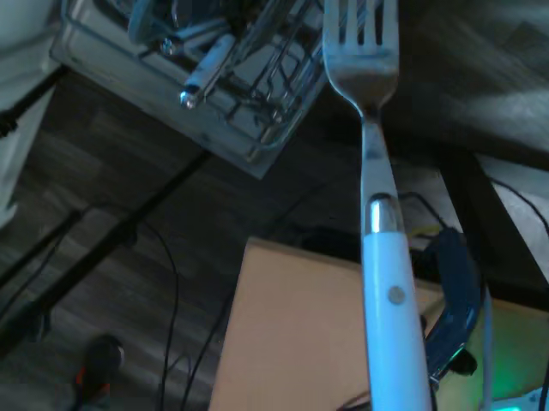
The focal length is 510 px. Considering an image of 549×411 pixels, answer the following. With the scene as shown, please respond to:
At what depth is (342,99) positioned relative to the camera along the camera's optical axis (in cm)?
118.1

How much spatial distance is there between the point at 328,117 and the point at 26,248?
950 millimetres

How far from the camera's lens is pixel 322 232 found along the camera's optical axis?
0.452 m

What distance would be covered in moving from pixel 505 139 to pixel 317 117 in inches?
16.79

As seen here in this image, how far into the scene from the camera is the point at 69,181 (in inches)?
53.87

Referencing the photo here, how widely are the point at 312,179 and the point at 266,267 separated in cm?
86.3

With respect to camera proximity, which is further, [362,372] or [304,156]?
[304,156]

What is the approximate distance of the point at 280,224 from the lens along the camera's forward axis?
4.448 ft

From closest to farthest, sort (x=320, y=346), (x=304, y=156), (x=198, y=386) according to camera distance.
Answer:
(x=320, y=346) < (x=304, y=156) < (x=198, y=386)

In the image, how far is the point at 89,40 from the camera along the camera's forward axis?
34.32 inches

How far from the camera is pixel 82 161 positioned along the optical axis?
133.6 centimetres

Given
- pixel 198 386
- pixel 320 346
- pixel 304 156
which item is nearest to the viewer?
pixel 320 346

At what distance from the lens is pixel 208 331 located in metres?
1.571

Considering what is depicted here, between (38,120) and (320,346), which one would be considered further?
(38,120)

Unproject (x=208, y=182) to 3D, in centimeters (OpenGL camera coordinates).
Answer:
(-18.8, 6.7, -132.5)

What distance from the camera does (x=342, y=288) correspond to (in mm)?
434

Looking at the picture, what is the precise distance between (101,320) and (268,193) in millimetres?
708

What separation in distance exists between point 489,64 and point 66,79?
965 millimetres

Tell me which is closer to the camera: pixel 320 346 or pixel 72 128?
pixel 320 346

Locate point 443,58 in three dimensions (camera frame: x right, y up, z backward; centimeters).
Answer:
(34.7, 32.1, -110.8)

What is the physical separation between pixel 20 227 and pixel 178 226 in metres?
0.460

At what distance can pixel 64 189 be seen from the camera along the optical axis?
1382mm

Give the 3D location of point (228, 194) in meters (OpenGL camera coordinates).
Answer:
(-0.138, 0.036, -1.333)
